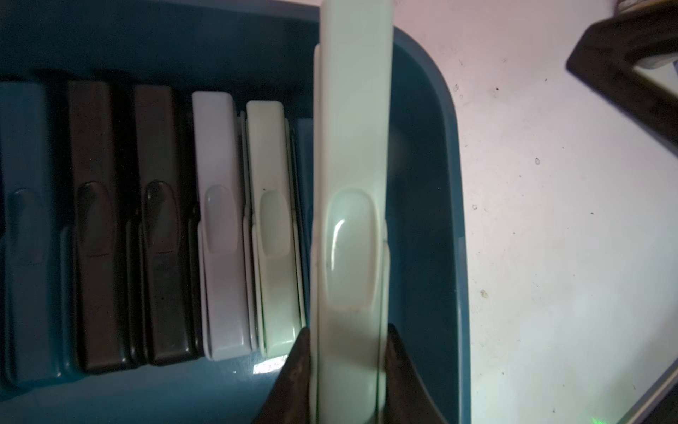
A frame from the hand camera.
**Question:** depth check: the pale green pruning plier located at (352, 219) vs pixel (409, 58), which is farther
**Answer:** pixel (409, 58)

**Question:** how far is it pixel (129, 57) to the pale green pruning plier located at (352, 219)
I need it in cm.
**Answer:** roughly 14 centimetres

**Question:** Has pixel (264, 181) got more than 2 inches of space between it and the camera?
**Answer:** yes

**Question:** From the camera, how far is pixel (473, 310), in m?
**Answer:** roughly 0.20 metres

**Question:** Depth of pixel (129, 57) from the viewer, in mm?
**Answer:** roughly 122 millimetres

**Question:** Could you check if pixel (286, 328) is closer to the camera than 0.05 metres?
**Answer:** no

